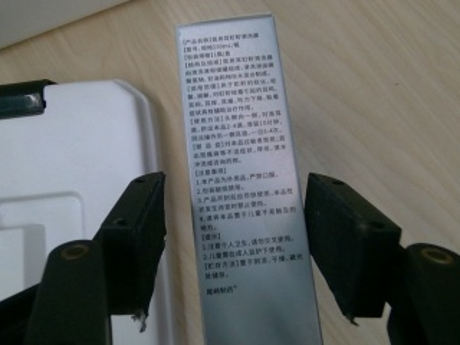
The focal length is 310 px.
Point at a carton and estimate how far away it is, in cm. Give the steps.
Location: (245, 144)
Edges: (191, 192), (298, 178)
Span in the image = √((298 − 191)² + (192 − 178)²) = 108 px
Real span ≈ 3.5 cm
Depth = focal length × real span / span in the image = 310 × 3.5 / 108 = 10.0 cm
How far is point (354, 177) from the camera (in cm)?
18.7
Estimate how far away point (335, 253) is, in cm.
7.6
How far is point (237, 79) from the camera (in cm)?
10.7
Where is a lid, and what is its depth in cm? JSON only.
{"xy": [29, 157], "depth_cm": 16.6}
